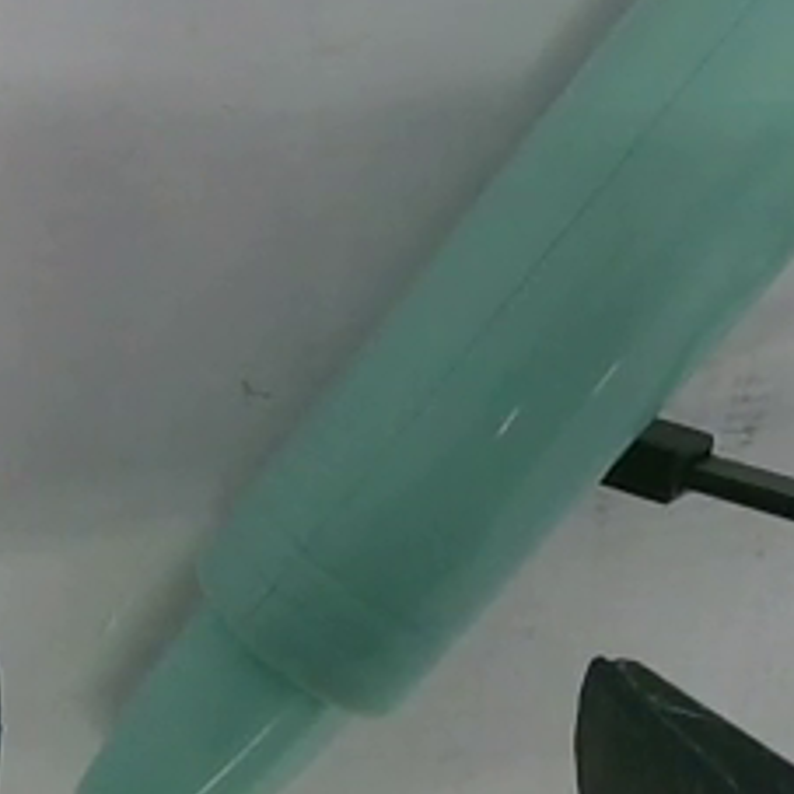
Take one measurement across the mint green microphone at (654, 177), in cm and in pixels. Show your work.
True span ≈ 3.2 cm
Endpoints: (562, 91), (767, 282)
Span in pixels = √((767 - 562)² + (282 - 91)²) = 280 px
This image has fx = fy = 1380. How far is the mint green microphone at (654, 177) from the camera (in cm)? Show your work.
Distance = focal length × true span / span in pixels = 1380 × 3.2 / 280 = 15.8 cm
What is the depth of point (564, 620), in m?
0.206
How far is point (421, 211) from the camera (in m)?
0.174
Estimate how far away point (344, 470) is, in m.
0.159
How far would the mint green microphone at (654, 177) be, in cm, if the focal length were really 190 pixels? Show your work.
Distance = focal length × true span / span in pixels = 190 × 3.2 / 280 = 2.2 cm
